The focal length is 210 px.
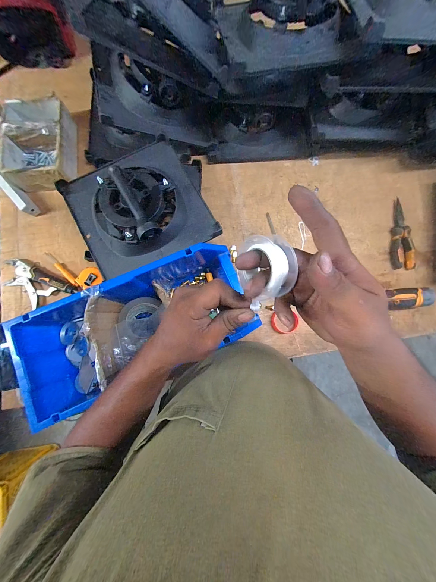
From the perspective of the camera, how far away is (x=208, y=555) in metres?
0.129

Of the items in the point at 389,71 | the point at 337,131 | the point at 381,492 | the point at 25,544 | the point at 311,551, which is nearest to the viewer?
the point at 311,551

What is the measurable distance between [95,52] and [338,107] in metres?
0.590

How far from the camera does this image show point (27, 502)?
0.694 feet

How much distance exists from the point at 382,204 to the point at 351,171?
13.3cm

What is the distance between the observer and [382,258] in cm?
58.5

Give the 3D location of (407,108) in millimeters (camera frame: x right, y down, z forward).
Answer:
(469, -454, 514)

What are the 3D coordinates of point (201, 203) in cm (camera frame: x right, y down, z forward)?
(-4.2, -21.7, 51.1)

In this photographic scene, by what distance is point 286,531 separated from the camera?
0.457 feet

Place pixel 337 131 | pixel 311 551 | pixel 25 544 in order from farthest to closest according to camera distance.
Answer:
pixel 337 131 → pixel 25 544 → pixel 311 551

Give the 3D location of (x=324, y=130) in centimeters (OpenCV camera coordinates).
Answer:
(29.4, -44.2, 56.9)

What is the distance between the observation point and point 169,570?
12.6cm

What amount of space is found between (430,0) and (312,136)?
25.4 cm

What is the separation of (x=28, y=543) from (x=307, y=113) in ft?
2.862

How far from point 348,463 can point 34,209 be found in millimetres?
824

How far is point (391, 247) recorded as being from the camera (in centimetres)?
58.8

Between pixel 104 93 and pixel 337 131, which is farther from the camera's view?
pixel 337 131

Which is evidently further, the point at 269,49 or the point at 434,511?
the point at 269,49

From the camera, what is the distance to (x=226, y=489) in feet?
0.522

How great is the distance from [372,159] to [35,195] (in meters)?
0.975

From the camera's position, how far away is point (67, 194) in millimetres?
505

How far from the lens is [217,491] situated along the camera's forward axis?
0.517ft

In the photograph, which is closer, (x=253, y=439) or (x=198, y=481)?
(x=198, y=481)
